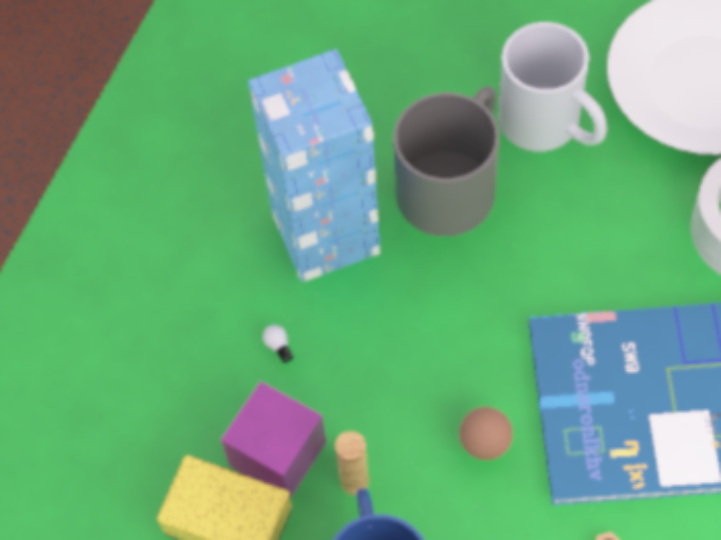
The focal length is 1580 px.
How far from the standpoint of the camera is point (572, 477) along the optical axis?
4.157 feet

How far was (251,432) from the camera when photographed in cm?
124.5

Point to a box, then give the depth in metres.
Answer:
(317, 163), 1.216 metres

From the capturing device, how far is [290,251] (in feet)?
4.489

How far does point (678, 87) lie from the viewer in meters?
1.444

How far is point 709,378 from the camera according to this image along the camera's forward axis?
130.2 centimetres

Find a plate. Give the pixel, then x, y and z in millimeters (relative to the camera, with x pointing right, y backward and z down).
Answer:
[709, 70], at (313, -1450, -179)

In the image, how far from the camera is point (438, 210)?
134.8 centimetres

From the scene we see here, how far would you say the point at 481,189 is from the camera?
133.9 centimetres

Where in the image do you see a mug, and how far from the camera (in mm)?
[545, 68], 1430 mm
